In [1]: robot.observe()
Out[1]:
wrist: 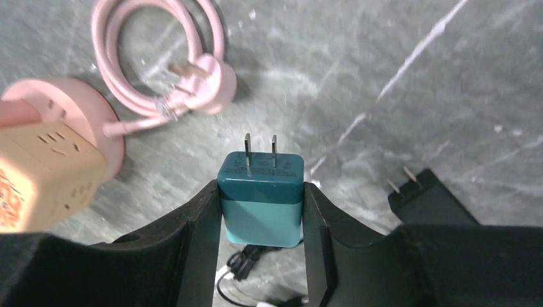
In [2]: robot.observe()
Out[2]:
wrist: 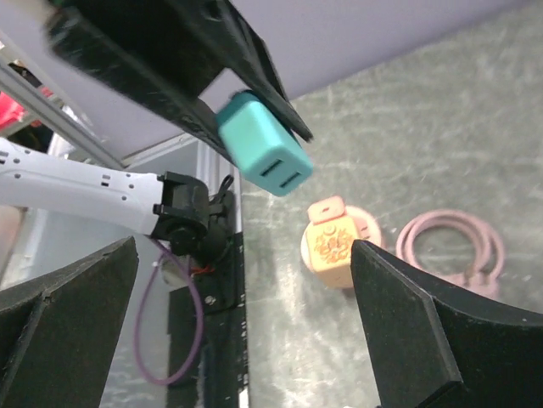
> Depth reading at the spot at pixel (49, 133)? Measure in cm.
Around 113.9cm.
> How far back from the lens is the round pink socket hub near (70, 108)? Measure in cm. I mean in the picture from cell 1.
About 21.0cm.
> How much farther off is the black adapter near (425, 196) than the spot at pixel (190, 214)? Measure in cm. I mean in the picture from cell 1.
About 7.4cm.
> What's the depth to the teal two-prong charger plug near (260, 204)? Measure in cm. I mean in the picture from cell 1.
About 13.1cm from the camera.
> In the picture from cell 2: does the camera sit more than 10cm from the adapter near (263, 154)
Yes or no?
Yes.
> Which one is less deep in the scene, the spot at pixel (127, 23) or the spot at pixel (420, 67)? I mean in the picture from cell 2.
The closer one is the spot at pixel (127, 23).
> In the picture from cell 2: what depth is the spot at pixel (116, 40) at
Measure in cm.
Close to 16.6cm.
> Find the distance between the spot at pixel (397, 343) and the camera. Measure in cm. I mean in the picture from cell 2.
Maybe 10.1cm.
